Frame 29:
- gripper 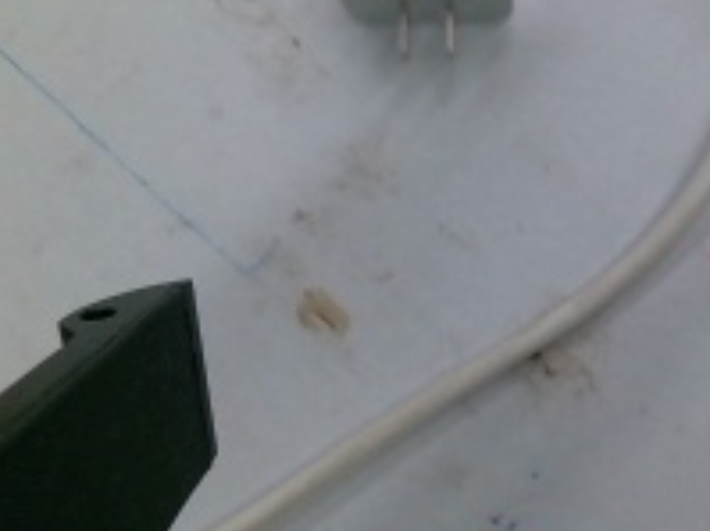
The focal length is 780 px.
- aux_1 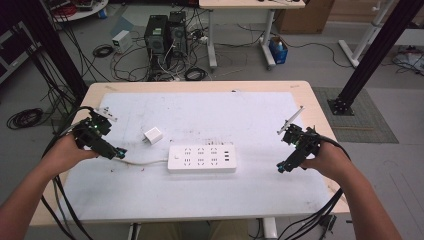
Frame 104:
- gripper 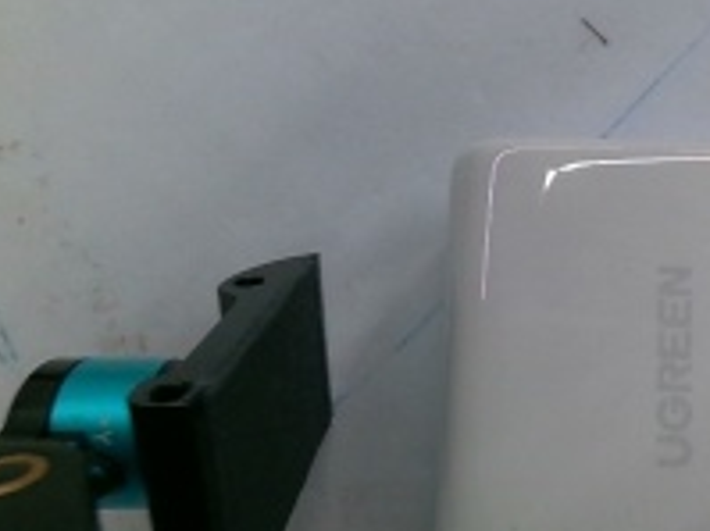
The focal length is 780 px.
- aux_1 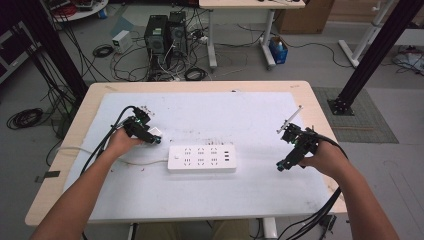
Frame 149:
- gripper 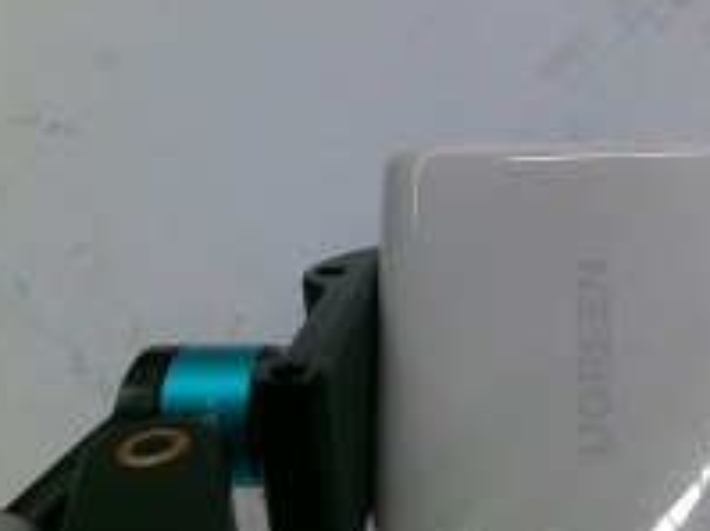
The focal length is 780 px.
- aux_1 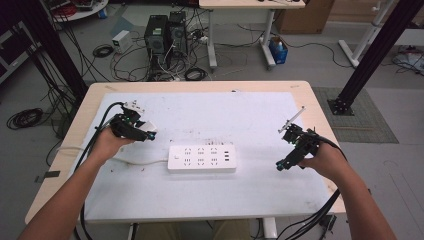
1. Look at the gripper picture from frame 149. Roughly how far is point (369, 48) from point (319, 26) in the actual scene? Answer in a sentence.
The actual distance between point (369, 48) and point (319, 26) is close to 1.5 cm.
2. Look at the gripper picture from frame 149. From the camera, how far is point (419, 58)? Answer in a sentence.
In camera coordinates, point (419, 58) has a depth of 20.4 cm.
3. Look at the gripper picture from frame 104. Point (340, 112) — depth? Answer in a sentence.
Point (340, 112) lies at roughly 11.5 cm from the camera.
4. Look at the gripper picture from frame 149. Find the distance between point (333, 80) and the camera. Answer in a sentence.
The range from the camera to point (333, 80) is 20.6 cm.
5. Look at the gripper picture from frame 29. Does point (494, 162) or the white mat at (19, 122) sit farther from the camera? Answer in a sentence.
Of the pair point (494, 162) and the white mat at (19, 122), the one farther out is the white mat at (19, 122).
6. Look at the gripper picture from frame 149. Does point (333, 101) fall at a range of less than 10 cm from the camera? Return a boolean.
false
